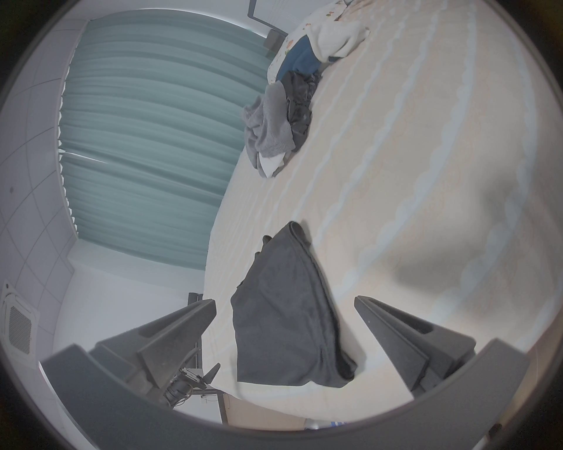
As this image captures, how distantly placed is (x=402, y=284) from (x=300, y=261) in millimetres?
128

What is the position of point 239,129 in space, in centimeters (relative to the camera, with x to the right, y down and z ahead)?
(-40.5, -92.9, 128.5)

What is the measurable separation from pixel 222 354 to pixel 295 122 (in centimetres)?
76.0

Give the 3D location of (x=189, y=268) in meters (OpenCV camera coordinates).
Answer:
(-1.629, 0.754, 2.403)

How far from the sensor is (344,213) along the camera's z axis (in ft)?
0.564

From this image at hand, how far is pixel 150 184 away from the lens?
4.478 ft

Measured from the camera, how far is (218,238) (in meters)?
0.995

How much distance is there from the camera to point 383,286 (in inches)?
4.42

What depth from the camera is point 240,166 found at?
3.298ft

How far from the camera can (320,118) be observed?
0.260 metres

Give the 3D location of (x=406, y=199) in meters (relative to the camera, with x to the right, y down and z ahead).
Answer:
(0.112, -0.023, 0.111)

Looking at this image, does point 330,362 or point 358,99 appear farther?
point 358,99

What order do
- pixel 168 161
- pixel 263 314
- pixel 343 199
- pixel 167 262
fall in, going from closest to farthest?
pixel 343 199
pixel 263 314
pixel 168 161
pixel 167 262

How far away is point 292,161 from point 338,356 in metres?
0.341

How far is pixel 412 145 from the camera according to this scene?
0.356 ft

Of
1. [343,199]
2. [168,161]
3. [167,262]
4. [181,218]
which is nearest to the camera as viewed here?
[343,199]

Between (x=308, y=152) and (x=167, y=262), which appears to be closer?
(x=308, y=152)

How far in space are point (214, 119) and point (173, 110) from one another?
1.338ft

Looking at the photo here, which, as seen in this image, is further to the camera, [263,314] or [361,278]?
[263,314]

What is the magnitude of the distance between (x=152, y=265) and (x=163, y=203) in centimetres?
128.9

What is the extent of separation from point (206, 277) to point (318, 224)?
4.082ft

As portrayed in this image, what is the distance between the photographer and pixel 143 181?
4.299 ft

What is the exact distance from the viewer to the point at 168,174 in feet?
4.492
